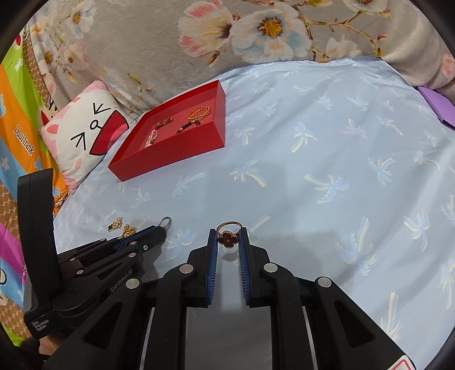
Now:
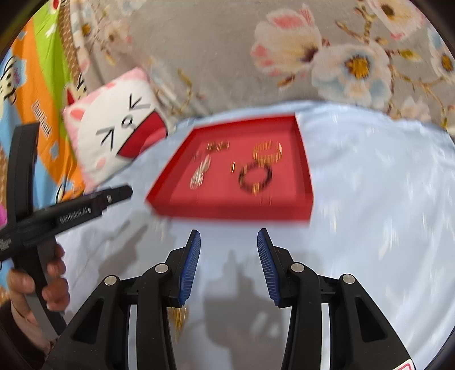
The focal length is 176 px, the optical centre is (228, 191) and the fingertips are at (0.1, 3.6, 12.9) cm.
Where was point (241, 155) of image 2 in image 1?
[179, 122]
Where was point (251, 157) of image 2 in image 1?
[186, 121]
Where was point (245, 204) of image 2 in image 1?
[177, 144]
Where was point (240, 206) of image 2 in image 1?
[174, 147]
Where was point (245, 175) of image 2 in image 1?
[181, 131]
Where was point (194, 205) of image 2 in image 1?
[140, 154]
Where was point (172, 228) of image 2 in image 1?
[130, 183]
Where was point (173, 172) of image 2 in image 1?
[129, 146]
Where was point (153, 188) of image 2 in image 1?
[114, 158]
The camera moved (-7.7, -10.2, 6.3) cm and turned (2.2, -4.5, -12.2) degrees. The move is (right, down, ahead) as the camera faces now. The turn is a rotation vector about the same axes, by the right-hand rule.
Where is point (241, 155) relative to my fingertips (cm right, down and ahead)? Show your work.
Match in image 1: (179, 122)
Lens distortion: too large to triangulate
Depth by eye ≈ 35.5 cm
Right of the camera = (x - centre x) · depth / focal length = (241 - 228) · 35.5 / 176 = 2.6 cm
Down from the camera = (y - centre y) · depth / focal length = (155 - 191) · 35.5 / 176 = -7.3 cm
Offset = (right, down, depth) - fingertips = (2.6, -7.3, 35.5) - (0.1, 3.6, 12.9) = (2.5, -10.9, 22.6) cm
Between the fingers? no
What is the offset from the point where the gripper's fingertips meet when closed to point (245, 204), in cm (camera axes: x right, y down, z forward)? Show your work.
Match in image 1: (177, 144)
Lens distortion: too large to triangulate
Depth by eye ≈ 20.6 cm
Right of the camera = (x - centre x) · depth / focal length = (245 - 228) · 20.6 / 176 = 2.0 cm
Down from the camera = (y - centre y) · depth / focal length = (204 - 191) · 20.6 / 176 = 1.5 cm
Offset = (right, down, depth) - fingertips = (2.0, 1.5, 20.6) - (0.1, 3.6, 12.9) = (1.9, -2.1, 7.7) cm
Between the fingers? no
